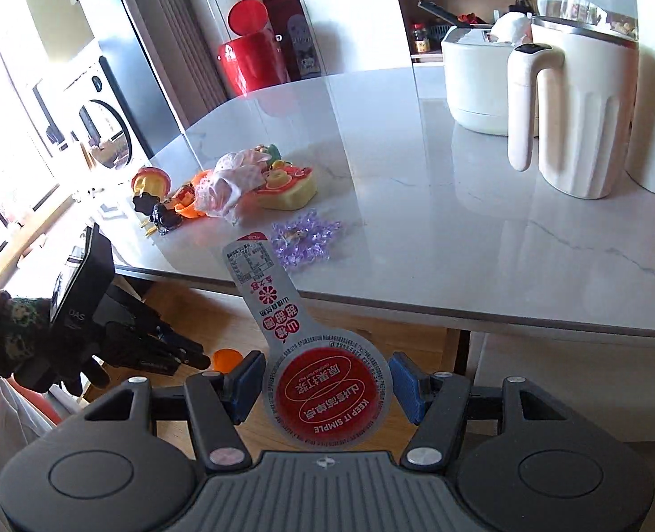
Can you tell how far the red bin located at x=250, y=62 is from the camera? Close to 106.2 cm.
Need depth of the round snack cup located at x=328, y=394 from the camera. About 11.6 cm.
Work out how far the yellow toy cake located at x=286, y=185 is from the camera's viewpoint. About 28.5 cm from the camera.
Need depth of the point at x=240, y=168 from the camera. Depth: 26.7 cm.
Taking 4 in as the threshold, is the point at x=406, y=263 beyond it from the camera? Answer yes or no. yes
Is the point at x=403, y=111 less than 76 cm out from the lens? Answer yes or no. yes
